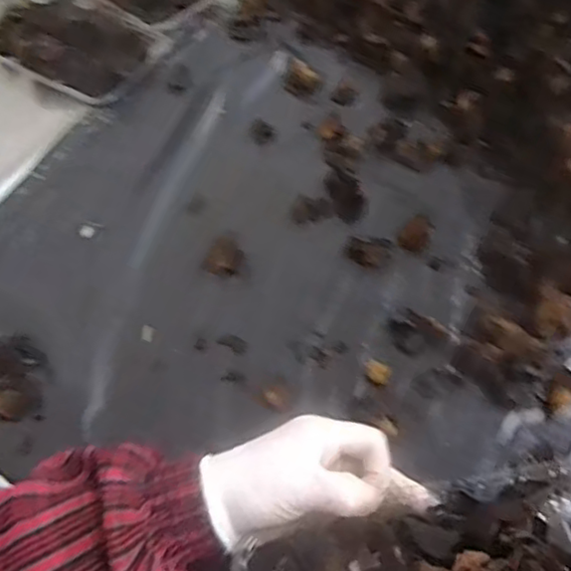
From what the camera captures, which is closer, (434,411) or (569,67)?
(434,411)

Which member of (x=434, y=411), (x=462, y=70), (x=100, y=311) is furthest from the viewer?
(x=462, y=70)

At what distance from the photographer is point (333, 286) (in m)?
0.59

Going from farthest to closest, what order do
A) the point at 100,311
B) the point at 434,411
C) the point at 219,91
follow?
the point at 219,91 → the point at 100,311 → the point at 434,411

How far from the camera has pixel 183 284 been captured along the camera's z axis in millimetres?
596

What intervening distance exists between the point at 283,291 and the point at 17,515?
294 millimetres

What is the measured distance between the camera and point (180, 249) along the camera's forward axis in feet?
2.02

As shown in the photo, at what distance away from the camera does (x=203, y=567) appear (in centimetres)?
39.2

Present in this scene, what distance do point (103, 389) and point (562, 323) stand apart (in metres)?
0.39

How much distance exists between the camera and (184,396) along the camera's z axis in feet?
1.76

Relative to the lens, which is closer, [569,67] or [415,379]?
[415,379]

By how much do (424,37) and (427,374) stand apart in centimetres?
38.9

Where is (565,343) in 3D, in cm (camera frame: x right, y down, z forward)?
(23.7, 4.9, 54.1)

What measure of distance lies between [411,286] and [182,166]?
0.27 metres

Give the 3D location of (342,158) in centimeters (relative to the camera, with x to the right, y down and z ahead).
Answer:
(6.0, -13.0, 66.1)

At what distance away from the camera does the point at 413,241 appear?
60.6 centimetres

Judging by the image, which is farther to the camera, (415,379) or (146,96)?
(146,96)

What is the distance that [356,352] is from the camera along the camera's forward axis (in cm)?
55.1

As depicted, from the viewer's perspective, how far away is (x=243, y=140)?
2.246ft

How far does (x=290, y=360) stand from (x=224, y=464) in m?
0.19

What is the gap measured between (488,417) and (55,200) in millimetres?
456

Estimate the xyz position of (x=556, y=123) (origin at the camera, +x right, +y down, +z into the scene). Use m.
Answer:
(0.254, -0.151, 0.597)

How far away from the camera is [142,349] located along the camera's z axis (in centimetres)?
57.0
